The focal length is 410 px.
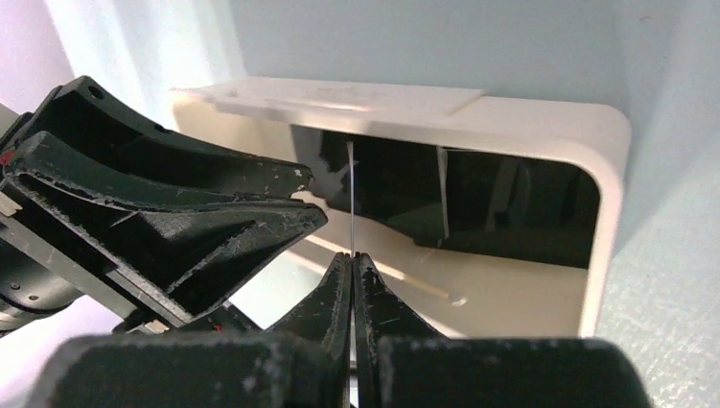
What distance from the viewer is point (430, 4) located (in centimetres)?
18.7

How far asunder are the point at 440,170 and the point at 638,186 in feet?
0.267

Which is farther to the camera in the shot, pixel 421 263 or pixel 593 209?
pixel 421 263

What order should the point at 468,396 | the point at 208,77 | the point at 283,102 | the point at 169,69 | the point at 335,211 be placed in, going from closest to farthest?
the point at 468,396 < the point at 283,102 < the point at 335,211 < the point at 208,77 < the point at 169,69

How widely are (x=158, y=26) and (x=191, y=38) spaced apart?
0.177 feet

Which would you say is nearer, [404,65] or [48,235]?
[48,235]

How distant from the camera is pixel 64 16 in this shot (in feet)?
1.683

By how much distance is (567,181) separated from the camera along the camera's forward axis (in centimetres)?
17.5

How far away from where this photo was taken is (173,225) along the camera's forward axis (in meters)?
0.173

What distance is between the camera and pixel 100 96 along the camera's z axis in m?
0.193

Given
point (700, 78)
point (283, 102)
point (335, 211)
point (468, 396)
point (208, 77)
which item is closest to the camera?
point (468, 396)

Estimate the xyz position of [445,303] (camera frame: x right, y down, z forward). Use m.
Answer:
(0.040, 0.046, 0.192)

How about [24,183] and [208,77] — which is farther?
[208,77]

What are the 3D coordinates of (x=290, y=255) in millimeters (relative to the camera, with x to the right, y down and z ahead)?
(-43, 32, 255)

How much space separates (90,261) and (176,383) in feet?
0.548

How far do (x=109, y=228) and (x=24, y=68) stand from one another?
2.013 ft

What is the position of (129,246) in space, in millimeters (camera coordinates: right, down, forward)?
(-95, 17, 168)

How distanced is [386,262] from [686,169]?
0.134m

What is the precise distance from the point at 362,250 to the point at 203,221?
0.296 feet

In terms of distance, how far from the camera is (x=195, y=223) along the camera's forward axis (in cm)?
17.6

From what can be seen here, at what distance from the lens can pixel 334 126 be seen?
0.170 meters

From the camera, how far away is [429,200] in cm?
21.2

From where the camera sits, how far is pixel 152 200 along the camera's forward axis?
161mm
